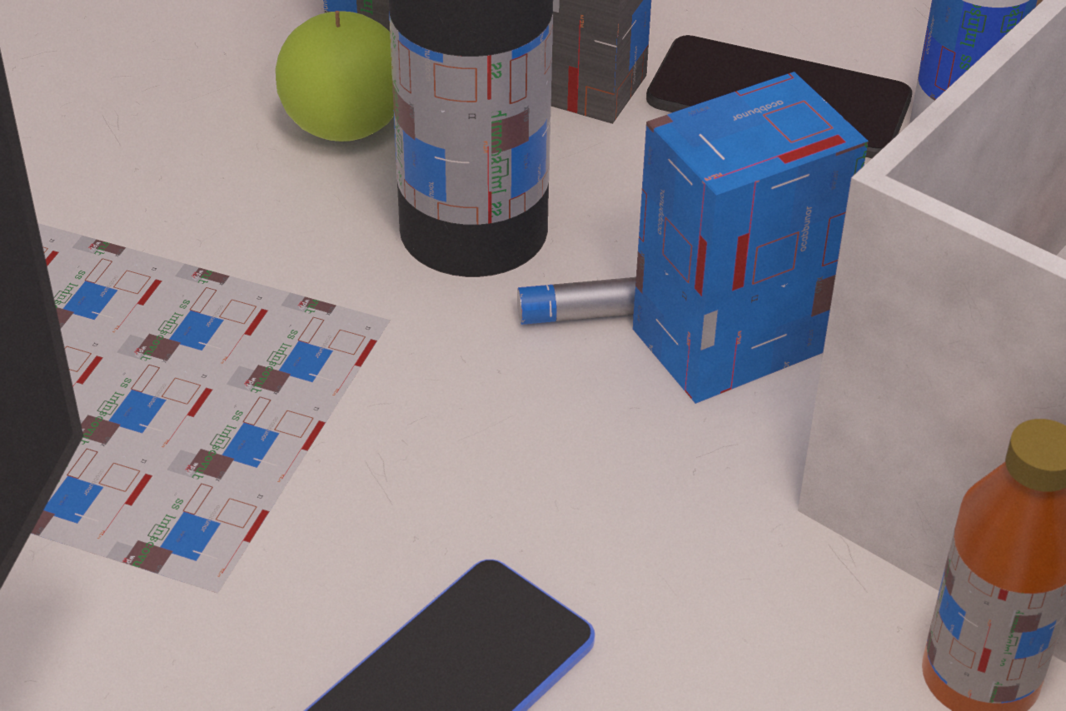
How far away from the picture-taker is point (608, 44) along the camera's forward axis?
3.934 feet

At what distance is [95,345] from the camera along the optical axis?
3.579 ft

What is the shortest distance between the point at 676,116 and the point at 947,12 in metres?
0.238

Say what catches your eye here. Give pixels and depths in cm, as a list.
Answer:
- battery (576, 300): 109.6 cm
- bottle (1003, 580): 85.1 cm

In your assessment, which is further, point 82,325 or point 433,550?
point 82,325

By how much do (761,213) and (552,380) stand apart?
161 mm

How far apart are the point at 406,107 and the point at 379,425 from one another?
17.4 centimetres

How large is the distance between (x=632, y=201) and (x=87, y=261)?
32.4 cm

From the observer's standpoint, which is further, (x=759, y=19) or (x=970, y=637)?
(x=759, y=19)

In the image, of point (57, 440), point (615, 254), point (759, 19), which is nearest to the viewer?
point (57, 440)

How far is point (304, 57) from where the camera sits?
3.857ft

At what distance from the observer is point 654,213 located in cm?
103.0

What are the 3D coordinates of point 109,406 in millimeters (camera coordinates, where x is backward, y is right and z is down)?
(-1058, -227, 27)

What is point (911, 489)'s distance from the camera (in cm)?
94.6

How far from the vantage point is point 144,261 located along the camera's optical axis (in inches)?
44.93

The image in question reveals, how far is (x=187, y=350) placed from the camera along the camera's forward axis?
1.089 meters

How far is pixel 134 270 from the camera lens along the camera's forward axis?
1136 millimetres

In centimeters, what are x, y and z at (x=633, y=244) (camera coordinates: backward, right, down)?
(-115.8, 5.9, -6.5)
